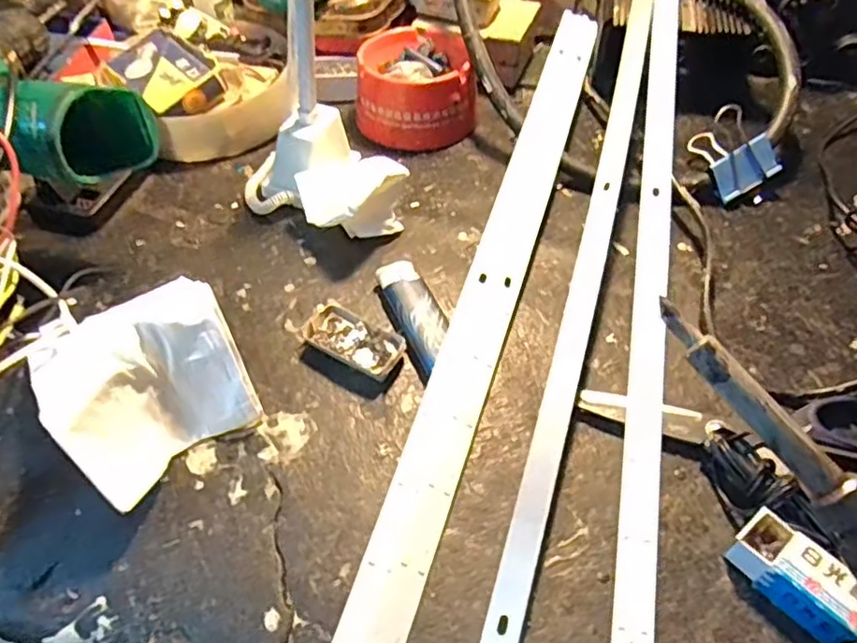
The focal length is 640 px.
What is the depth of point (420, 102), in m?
0.43
